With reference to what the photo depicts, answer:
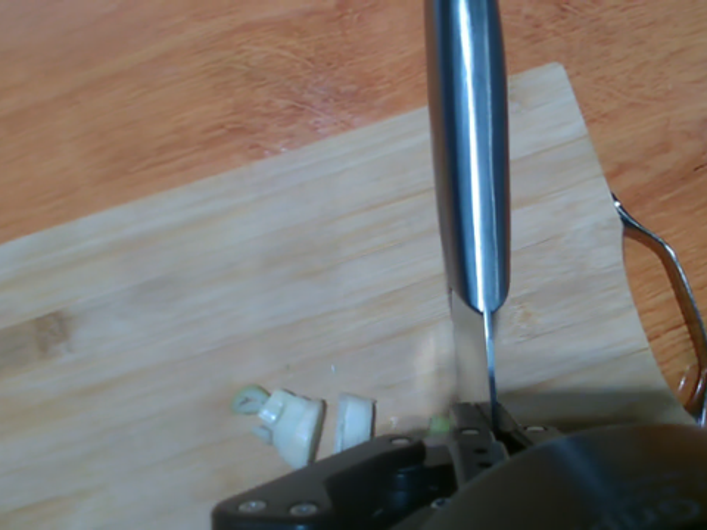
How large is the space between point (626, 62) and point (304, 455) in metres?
0.232

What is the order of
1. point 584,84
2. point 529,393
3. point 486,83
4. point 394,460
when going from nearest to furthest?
1. point 394,460
2. point 486,83
3. point 529,393
4. point 584,84

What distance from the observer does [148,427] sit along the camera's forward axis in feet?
0.949

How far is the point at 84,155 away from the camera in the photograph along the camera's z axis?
12.63 inches

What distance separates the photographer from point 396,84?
12.46 inches

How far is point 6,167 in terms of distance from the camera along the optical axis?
0.322 meters

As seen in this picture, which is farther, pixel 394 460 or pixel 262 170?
pixel 262 170

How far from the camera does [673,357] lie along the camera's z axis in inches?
11.75

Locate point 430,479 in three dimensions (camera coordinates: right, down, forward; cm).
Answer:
(1.6, 4.3, 13.3)

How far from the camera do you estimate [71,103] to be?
0.324 m

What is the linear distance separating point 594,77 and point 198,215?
0.195 metres

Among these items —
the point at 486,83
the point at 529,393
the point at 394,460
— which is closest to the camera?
the point at 394,460

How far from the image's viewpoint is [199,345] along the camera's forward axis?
11.49 inches

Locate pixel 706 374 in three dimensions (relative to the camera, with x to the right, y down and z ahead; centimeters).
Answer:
(15.8, 4.9, 29.6)

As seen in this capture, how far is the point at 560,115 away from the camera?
0.966ft

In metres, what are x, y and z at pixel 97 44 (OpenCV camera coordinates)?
(-0.123, -0.106, 0.326)

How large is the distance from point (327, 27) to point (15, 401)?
22.1cm

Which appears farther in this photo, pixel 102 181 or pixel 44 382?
pixel 102 181

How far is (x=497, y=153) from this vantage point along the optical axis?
0.162 meters

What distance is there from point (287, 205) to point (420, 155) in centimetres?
6.3

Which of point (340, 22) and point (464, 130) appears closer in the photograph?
point (464, 130)

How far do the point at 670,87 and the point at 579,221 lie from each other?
8.4cm

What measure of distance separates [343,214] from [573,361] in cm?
11.8
